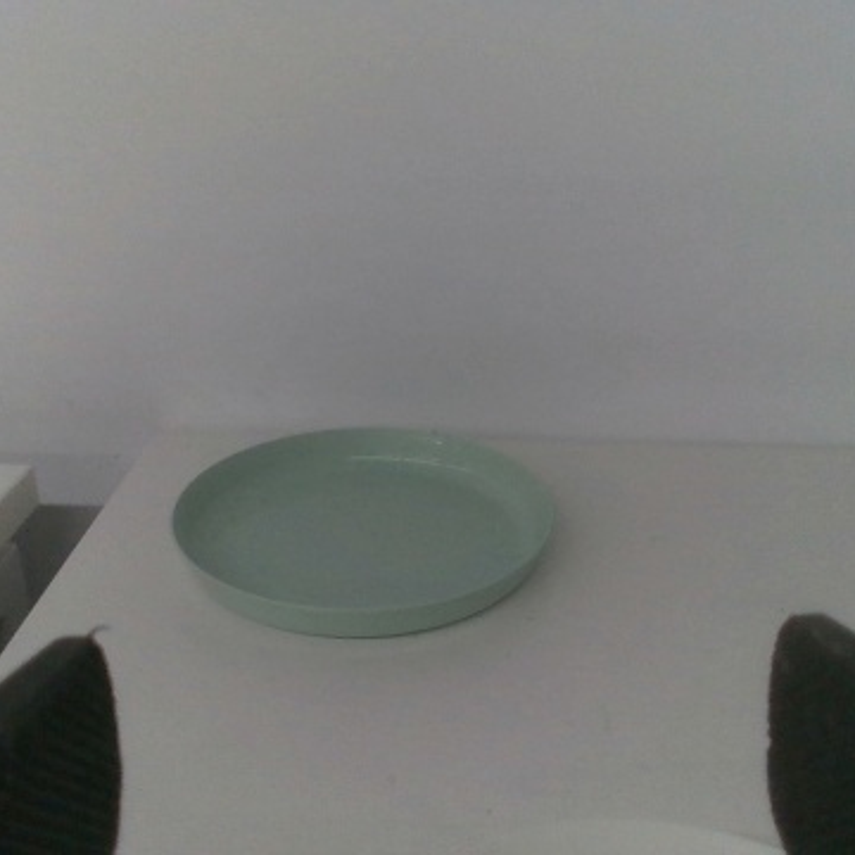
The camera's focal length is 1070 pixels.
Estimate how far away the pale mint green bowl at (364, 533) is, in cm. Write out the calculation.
True span ≈ 18.3 cm
Edges: (174, 533), (549, 533)
Apparent span = 549 - 174 = 375 px
Distance from the camera = focal length · true span / apparent span = 1070 · 18.3 / 375 = 52.2 cm
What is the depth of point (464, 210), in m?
0.604
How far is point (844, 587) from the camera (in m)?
0.492
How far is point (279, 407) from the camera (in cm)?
66.5
